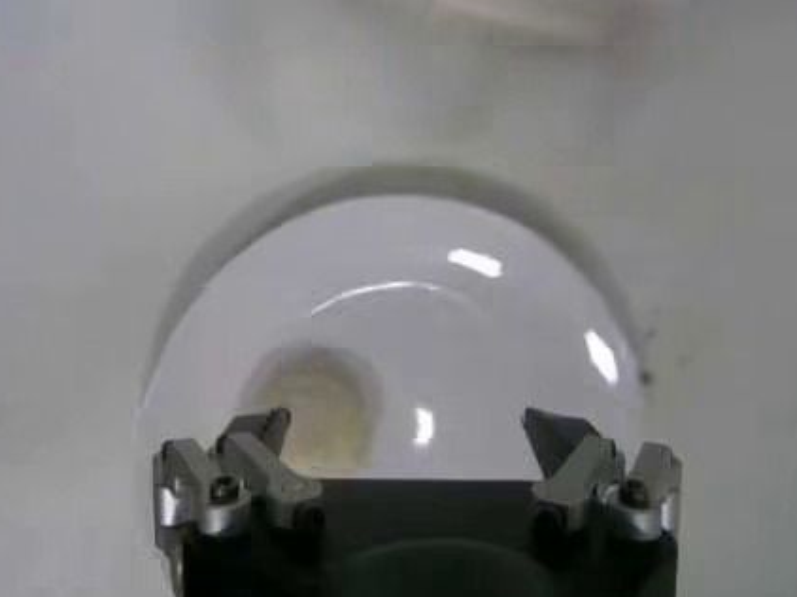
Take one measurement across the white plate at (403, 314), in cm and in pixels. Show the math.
Real span ≈ 27.6 cm
Edges: (170, 337), (624, 337)
Span in the image = 624 - 170 = 454 px
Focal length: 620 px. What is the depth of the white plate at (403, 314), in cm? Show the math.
Depth = focal length * real span / span in the image = 620 * 27.6 / 454 = 37.7 cm
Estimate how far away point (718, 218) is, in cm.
40.8
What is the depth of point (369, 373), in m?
0.38
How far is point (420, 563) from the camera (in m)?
0.13
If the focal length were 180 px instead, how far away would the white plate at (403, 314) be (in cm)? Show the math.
Depth = focal length * real span / span in the image = 180 * 27.6 / 454 = 10.9 cm
